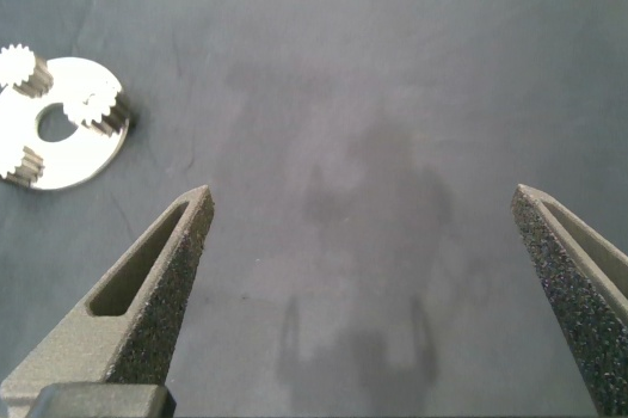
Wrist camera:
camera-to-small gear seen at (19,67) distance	366 millimetres
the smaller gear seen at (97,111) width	47 millimetres
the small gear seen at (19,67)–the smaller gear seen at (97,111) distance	98 millimetres
